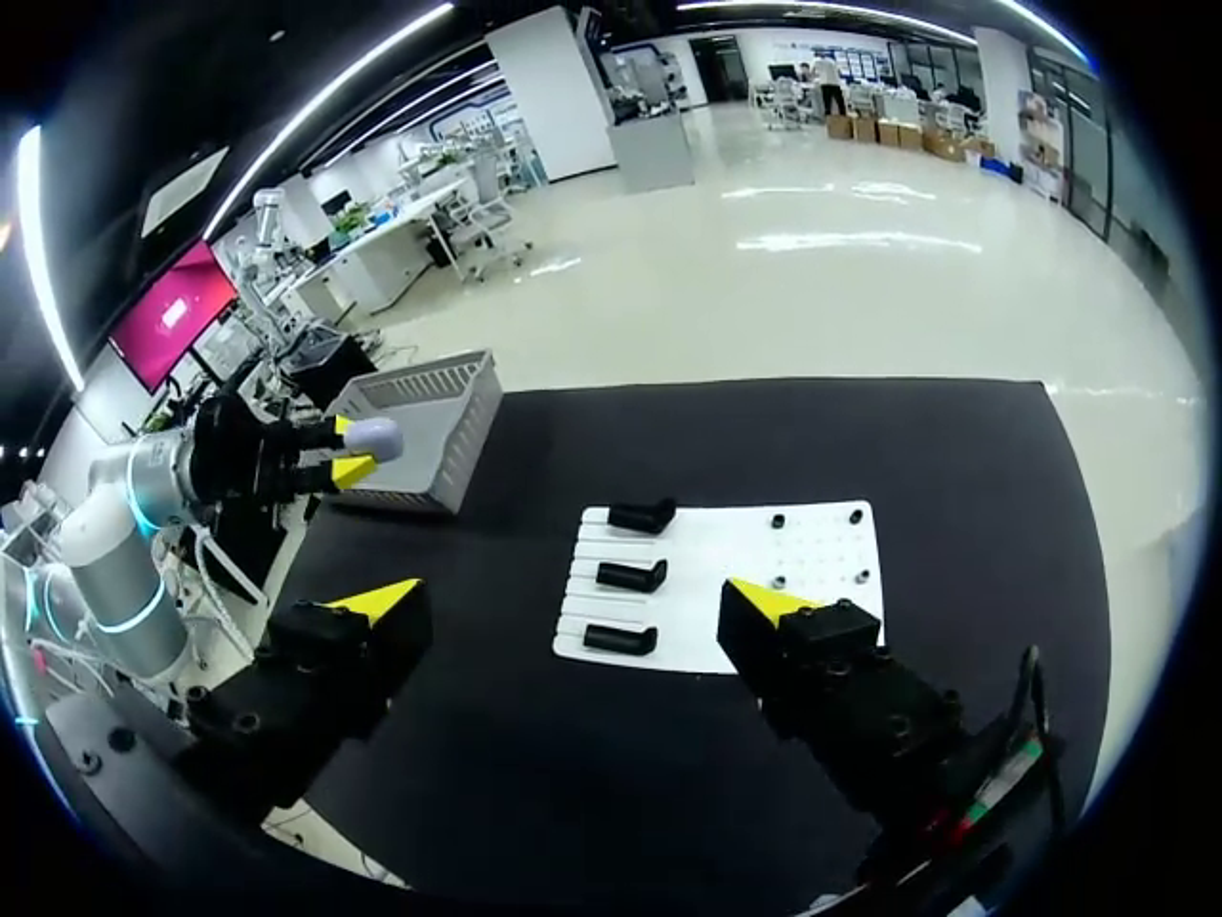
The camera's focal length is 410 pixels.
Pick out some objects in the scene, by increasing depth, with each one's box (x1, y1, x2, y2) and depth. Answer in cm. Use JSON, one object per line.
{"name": "white plastic board", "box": [554, 501, 884, 674], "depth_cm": 31.2}
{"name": "gray plastic basket", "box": [328, 352, 502, 514], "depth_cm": 63.0}
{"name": "white office chair", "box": [447, 153, 533, 281], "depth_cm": 265.9}
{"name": "white desk", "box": [607, 113, 695, 193], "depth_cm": 300.5}
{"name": "white desk", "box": [283, 180, 466, 323], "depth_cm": 316.8}

